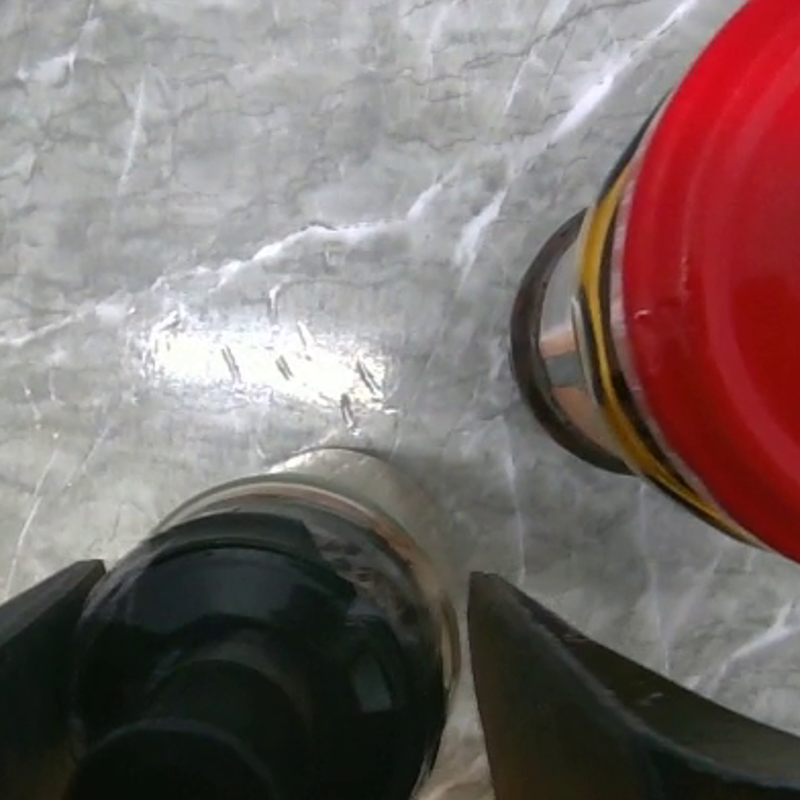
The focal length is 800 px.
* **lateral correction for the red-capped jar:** Right
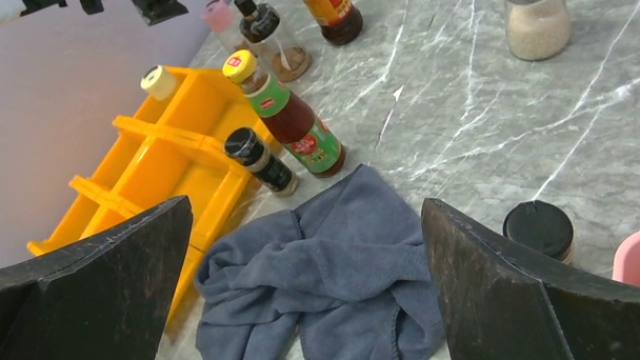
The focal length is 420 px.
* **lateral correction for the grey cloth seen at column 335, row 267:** Right
